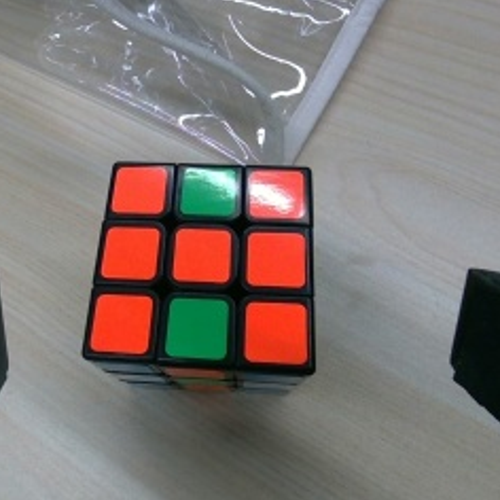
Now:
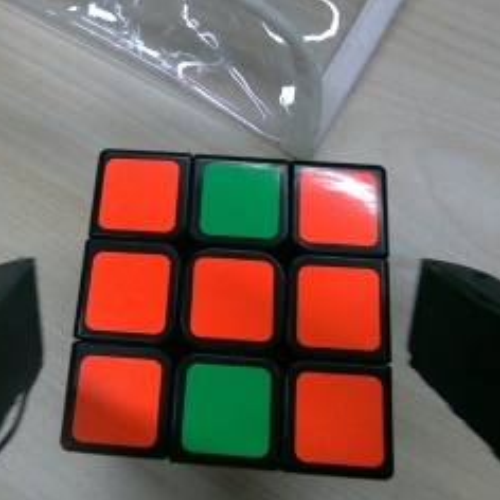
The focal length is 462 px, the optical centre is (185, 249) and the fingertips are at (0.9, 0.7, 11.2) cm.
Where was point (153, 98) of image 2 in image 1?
[159, 142]
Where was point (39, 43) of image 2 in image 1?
[72, 104]
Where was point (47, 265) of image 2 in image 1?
[72, 268]
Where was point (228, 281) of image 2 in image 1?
[199, 244]
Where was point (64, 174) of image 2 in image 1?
[88, 199]
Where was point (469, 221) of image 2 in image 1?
[411, 227]
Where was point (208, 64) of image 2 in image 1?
[202, 116]
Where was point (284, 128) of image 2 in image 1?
[259, 159]
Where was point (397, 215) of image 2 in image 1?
[351, 222]
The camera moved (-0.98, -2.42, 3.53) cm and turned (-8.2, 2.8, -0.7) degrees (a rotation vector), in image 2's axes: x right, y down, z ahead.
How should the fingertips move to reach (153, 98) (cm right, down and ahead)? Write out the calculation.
Match in image 1: (159, 142)
Lens distortion: small
Without the rotation = (159, 142) rotated by (8.2, -2.8, 0.7) degrees = (136, 68)
Disparity in y = 68 - 98 = -30 px
Pixels from centre = 68 - 249 = -181 px
Depth = (focal length · move down - pixels from centre · move ahead) / disparity = (462 · (-2.42) - (-181) · 3.53) / (-30) = (-1118.04 - (-638.93)) / (-30) = -479.11 / (-30) = 16.0 cm
Right of the camera = (x - centre x) · depth / focal length = (153 - 185) · 16.0 / 462 = -1.1 cm
Down from the camera = (y - centre y) · depth / focal length = (98 - 249) · 16.0 / 462 = -5.2 cm
Offset = (right, down, depth) - fingertips = (-1.1, -5.2, 16.0) - (0.9, 0.7, 11.2) = (-2.0, -5.9, 4.8) cm
Between the fingers? no
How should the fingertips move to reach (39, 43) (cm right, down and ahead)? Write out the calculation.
Match in image 1: (72, 104)
Lens distortion: small
Without the rotation = (72, 104) rotated by (8.2, -2.8, 0.7) degrees = (43, 23)
Disparity in y = 23 - 43 = -20 px
Pixels from centre = 23 - 249 = -226 px
Depth = (focal length · move down - pixels from centre · move ahead) / disparity = (462 · (-2.42) - (-226) · 3.53) / (-20) = (-1118.04 - (-797.78)) / (-20) = -320.26 / (-20) = 16.0 cm
Right of the camera = (x - centre x) · depth / focal length = (39 - 185) · 16.0 / 462 = -5.1 cm
Down from the camera = (y - centre y) · depth / focal length = (43 - 249) · 16.0 / 462 = -7.1 cm
Offset = (right, down, depth) - fingertips = (-5.1, -7.1, 16.0) - (0.9, 0.7, 11.2) = (-6.0, -7.8, 4.8) cm
Between the fingers? no
